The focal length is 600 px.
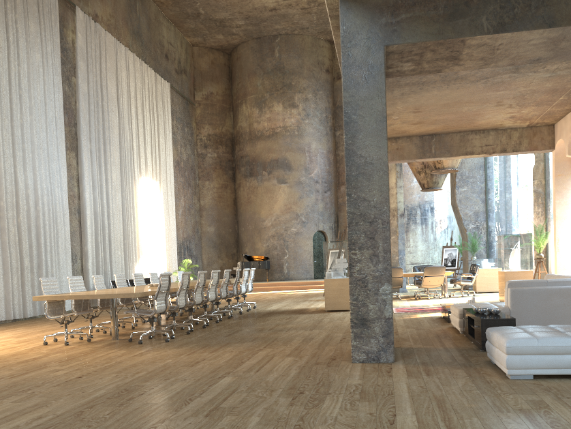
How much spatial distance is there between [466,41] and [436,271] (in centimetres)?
1003

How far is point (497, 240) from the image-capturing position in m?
55.3

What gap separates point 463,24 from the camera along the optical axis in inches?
249

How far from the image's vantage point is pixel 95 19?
1931 centimetres

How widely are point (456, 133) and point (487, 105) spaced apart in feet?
7.51

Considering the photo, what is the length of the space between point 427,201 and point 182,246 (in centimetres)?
1100

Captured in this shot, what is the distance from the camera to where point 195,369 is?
617cm

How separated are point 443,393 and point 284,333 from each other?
15.8 feet

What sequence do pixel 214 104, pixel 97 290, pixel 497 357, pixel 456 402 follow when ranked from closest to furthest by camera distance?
pixel 456 402
pixel 497 357
pixel 97 290
pixel 214 104

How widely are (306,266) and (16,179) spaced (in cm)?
1592

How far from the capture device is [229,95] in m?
30.5

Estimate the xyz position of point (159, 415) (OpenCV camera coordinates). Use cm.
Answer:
(-92, 147, 424)

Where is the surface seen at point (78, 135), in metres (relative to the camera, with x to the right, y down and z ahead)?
(-5.95, -2.24, 17.44)

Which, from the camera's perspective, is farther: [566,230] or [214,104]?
[214,104]

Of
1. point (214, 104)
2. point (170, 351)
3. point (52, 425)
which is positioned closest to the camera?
point (52, 425)

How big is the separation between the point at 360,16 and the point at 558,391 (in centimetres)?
413

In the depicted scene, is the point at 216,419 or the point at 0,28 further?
the point at 0,28

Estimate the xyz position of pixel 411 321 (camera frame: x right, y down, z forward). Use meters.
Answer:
(2.19, 1.85, 10.27)

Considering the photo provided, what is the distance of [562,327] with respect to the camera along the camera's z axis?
560 centimetres

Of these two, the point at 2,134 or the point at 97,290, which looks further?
the point at 2,134

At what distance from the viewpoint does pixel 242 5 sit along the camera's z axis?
25.3 meters

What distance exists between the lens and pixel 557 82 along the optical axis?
10239 mm

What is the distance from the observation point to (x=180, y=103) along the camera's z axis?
2711cm
